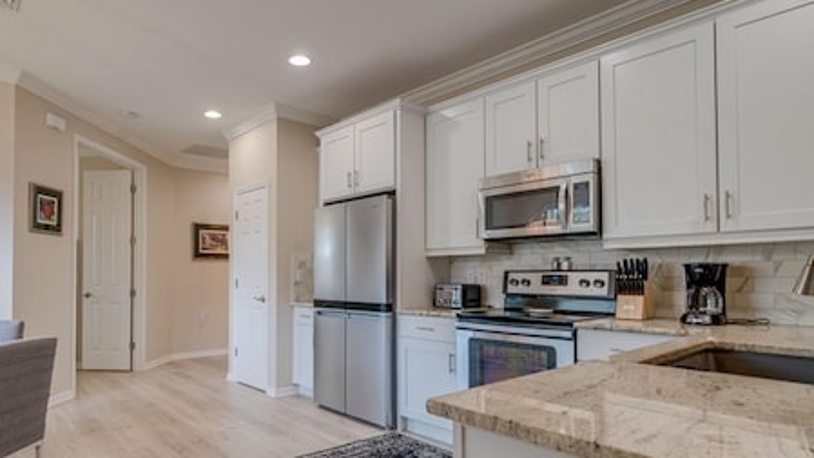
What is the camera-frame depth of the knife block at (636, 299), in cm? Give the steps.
Opposite edges: (638, 280), (638, 320)
Physical span parallel to the image plane ~ 21.9 cm
Span in pixels = 320 - 280 = 40 px
Focal length ~ 490 px
Depth = focal length * physical span / span in pixels = 490 * 21.9 / 40 = 268.3 cm
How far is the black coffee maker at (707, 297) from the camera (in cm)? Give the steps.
Opposite edges: (704, 262), (704, 325)
Physical span parallel to the image plane ~ 31.8 cm
Span in pixels = 325 - 262 = 63 px
Depth = focal length * physical span / span in pixels = 490 * 31.8 / 63 = 247.3 cm
